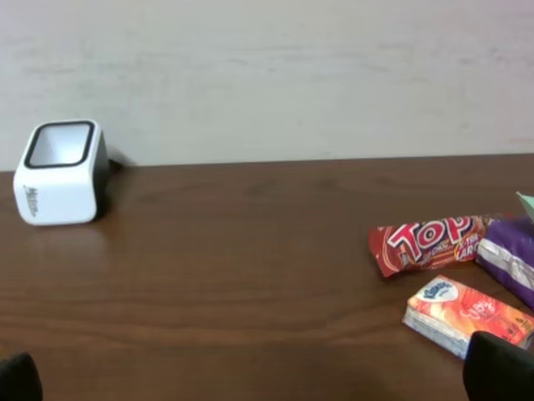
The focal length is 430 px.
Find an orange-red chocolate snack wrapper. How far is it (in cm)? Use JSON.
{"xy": [415, 246], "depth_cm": 36.1}
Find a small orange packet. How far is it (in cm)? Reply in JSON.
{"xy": [449, 311], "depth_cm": 29.7}
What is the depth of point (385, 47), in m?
0.524
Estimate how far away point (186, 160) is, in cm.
60.5
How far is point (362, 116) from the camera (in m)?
0.573
